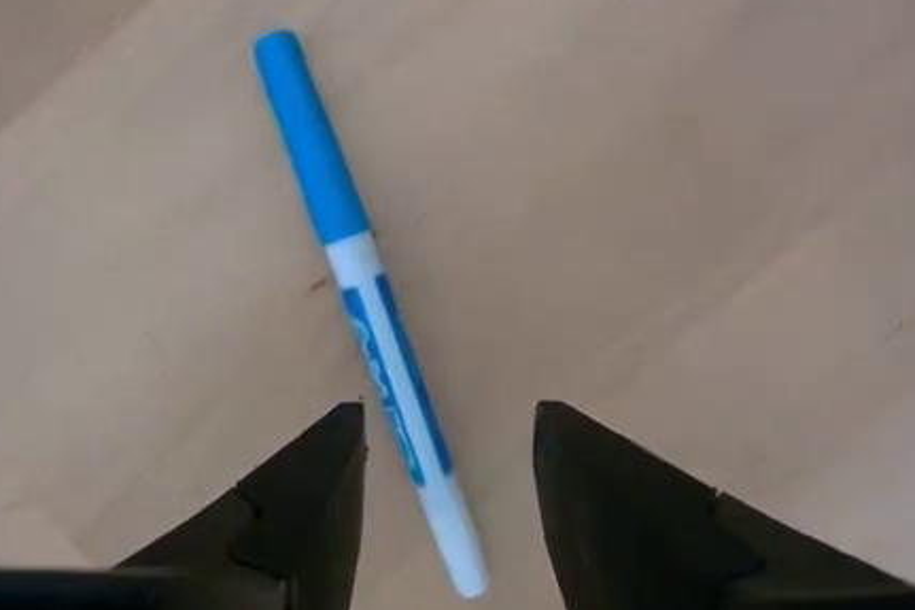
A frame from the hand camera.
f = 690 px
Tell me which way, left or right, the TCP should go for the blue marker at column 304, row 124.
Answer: Left
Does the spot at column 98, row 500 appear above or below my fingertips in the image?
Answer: Below
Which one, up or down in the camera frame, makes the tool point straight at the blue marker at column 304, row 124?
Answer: Up
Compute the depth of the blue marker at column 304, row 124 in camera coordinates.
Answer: ~15cm
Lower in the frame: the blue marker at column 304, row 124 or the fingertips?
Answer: The fingertips
